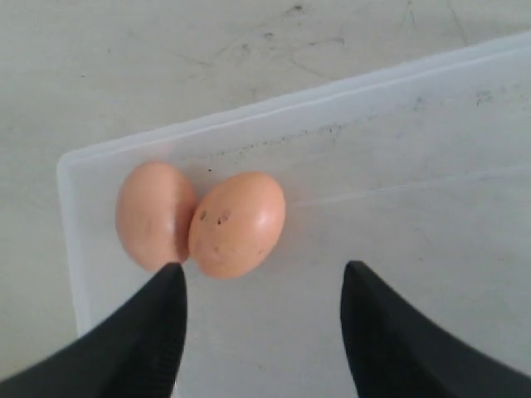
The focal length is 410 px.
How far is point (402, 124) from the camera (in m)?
0.200
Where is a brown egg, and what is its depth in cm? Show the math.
Location: (236, 224)
Endpoints: (198, 263), (278, 184)
Apparent size = sqrt((278 - 198)^2 + (263 - 184)^2) = 112 px
True size ≈ 5.2 cm
Distance = focal length * true size / apparent size = 410 * 5.2 / 112 = 19.0 cm
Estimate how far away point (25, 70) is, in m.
0.292
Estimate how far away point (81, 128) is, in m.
0.272
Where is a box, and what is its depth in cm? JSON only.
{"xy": [401, 163], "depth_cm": 20.0}
